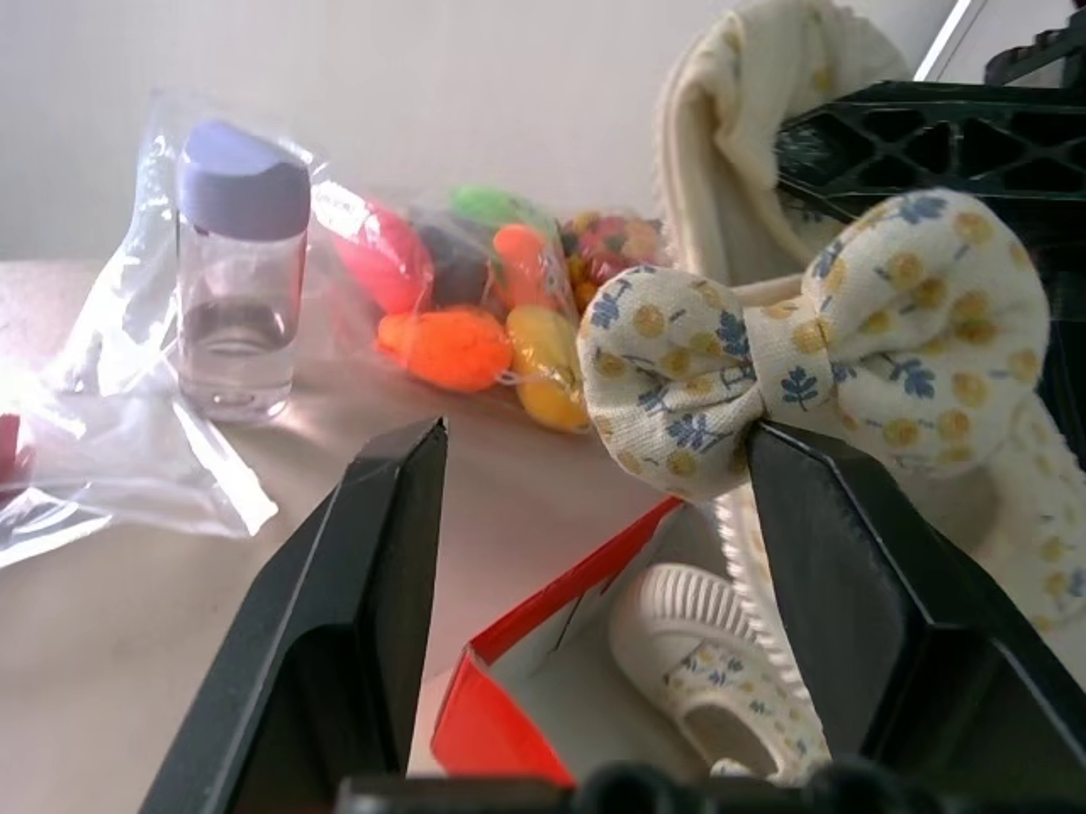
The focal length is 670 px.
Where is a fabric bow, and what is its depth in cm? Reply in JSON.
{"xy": [906, 348], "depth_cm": 9.3}
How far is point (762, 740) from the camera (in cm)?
22.7
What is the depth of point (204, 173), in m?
0.265
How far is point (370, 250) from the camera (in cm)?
36.6
